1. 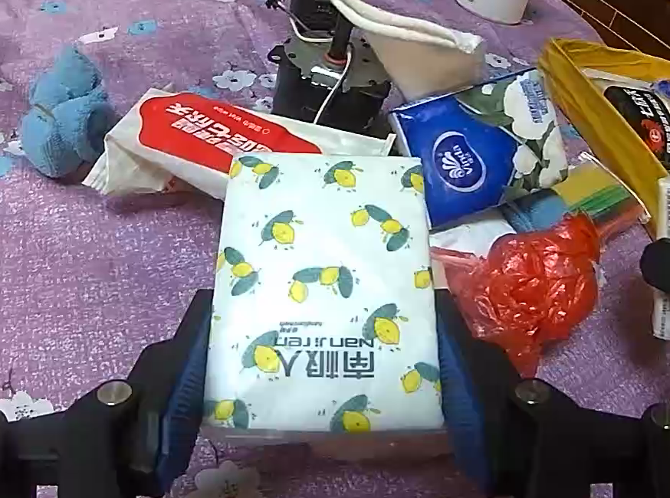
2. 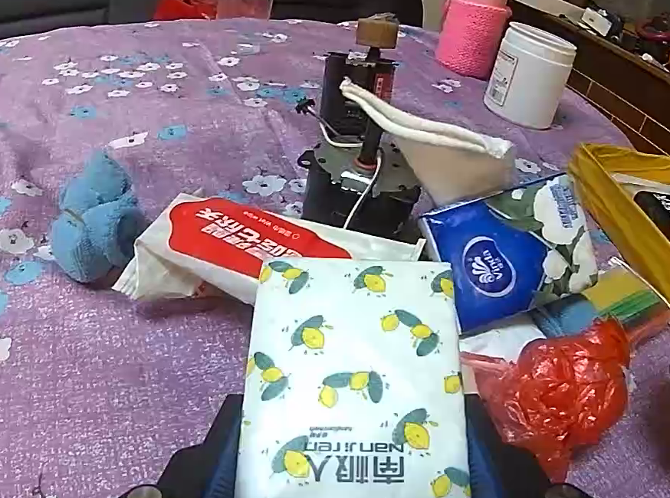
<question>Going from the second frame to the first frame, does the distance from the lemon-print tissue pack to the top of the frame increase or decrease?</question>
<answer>decrease</answer>
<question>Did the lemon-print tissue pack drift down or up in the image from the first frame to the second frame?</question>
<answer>down</answer>
